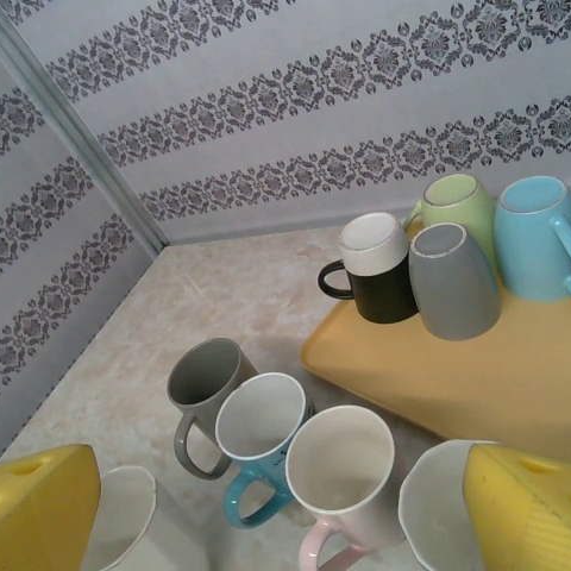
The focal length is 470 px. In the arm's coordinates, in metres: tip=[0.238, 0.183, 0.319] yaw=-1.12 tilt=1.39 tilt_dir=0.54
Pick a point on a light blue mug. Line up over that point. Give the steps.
Light blue mug: at (546, 264)
Where the gripper would land: below the picture
Gap right in the picture ≈ 0.157 m
Gap up in the picture ≈ 0.305 m
Picture right, in the arm's axes = (cos(yaw), sin(yaw)) = (cos(-1.12), sin(-1.12)) = (0.436, -0.900)
Picture up, in the arm's axes = (-sin(yaw), cos(yaw)) = (0.900, 0.436)
Move = gap right × picture right + gap up × picture up = 0.157 × (0.436, -0.900) + 0.305 × (0.900, 0.436) = (0.343, -0.008) m
New position = tip + move = (0.238, 0.183) + (0.343, -0.008) = (0.581, 0.175) m
Length of the move = √(0.343² + (-0.008)²) = 0.343 m
Lined up to begin with (within 0.02 m)? 0.343 ≥ 0.02, so no
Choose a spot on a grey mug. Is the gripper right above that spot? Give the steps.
Grey mug: at (453, 284)
Where the gripper would land: below the picture
Gap right in the picture ≈ 0.072 m
Gap up in the picture ≈ 0.293 m
Picture right, in the arm's axes = (cos(yaw), sin(yaw)) = (cos(-1.12), sin(-1.12)) = (0.436, -0.900)
Picture up, in the arm's axes = (-sin(yaw), cos(yaw)) = (0.900, 0.436)
Move = gap right × picture right + gap up × picture up = 0.072 × (0.436, -0.900) + 0.293 × (0.900, 0.436) = (0.295, 0.063) m
New position = tip + move = (0.238, 0.183) + (0.295, 0.063) = (0.533, 0.246) m
Length of the move = √(0.295² + 0.063²) = 0.302 m
Lined up (within 0.02 m)? 0.302 ≥ 0.02, so no
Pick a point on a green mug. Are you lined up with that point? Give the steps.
Green mug: at (457, 199)
Where the gripper would land: below the picture
Gap right in the picture ≈ 0.108 m
Gap up in the picture ≈ 0.377 m
Picture right, in the arm's axes = (cos(yaw), sin(yaw)) = (cos(-1.12), sin(-1.12)) = (0.436, -0.900)
Picture up, in the arm's axes = (-sin(yaw), cos(yaw)) = (0.900, 0.436)
Move = gap right × picture right + gap up × picture up = 0.108 × (0.436, -0.900) + 0.377 × (0.900, 0.436) = (0.386, 0.067) m
New position = tip + move = (0.238, 0.183) + (0.386, 0.067) = (0.624, 0.250) m
Length of the move = √(0.386² + 0.067²) = 0.392 m
Lined up (within 0.02 m)? 0.392 ≥ 0.02, so no
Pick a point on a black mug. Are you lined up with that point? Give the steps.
Black mug: at (375, 244)
Where the gripper would land: below the picture
Gap right in the picture ≈ 0.016 m
Gap up in the picture ≈ 0.358 m
Picture right, in the arm's axes = (cos(yaw), sin(yaw)) = (cos(-1.12), sin(-1.12)) = (0.436, -0.900)
Picture up, in the arm's axes = (-sin(yaw), cos(yaw)) = (0.900, 0.436)
Move = gap right × picture right + gap up × picture up = 0.016 × (0.436, -0.900) + 0.358 × (0.900, 0.436) = (0.329, 0.142) m
New position = tip + move = (0.238, 0.183) + (0.329, 0.142) = (0.567, 0.325) m
Length of the move = √(0.329² + 0.142²) = 0.358 m
Lined up (within 0.02 m)? 0.358 ≥ 0.02, so no
